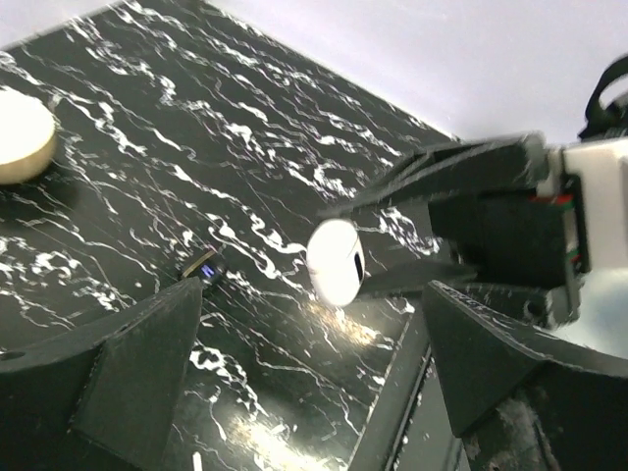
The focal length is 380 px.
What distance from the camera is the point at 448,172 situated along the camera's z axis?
0.624ft

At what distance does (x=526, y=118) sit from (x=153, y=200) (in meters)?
0.661

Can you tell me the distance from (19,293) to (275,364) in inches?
10.71

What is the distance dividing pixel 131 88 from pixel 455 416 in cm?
63.7

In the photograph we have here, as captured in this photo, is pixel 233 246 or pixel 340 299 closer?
pixel 340 299

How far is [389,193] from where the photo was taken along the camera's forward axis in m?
0.208

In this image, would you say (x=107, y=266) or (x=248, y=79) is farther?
(x=248, y=79)

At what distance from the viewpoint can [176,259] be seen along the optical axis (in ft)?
1.473

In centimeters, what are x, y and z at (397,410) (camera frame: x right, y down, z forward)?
(9.0, 18.8, 41.7)

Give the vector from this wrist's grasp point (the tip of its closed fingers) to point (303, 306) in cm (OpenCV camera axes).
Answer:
(-1.2, 6.1, 30.7)

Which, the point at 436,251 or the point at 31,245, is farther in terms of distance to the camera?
the point at 436,251

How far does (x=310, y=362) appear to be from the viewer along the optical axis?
0.422 meters

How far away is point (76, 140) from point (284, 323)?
1.212 ft

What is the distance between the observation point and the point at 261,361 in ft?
1.343

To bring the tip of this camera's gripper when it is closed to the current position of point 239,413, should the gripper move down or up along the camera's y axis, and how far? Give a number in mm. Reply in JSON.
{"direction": "down", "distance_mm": 153}

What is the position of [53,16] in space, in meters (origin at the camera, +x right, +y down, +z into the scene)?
(-0.420, -0.357, 0.607)

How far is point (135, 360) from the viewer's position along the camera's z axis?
0.314ft

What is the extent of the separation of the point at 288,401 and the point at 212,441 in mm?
82

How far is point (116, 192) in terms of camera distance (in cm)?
47.7

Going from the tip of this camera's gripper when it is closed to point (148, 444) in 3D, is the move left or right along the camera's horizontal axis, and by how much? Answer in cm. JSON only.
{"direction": "left", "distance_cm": 4.3}

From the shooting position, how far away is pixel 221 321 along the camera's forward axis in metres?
0.422

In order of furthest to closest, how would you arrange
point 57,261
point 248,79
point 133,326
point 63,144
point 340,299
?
1. point 248,79
2. point 63,144
3. point 57,261
4. point 340,299
5. point 133,326

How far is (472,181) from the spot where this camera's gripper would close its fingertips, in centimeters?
9.7

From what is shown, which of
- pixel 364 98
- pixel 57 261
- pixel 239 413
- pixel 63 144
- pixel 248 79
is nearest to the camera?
pixel 239 413

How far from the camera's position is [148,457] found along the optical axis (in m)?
0.103

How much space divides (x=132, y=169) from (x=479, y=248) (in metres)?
0.447

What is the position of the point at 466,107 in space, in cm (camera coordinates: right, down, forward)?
(29.3, -25.5, 73.8)
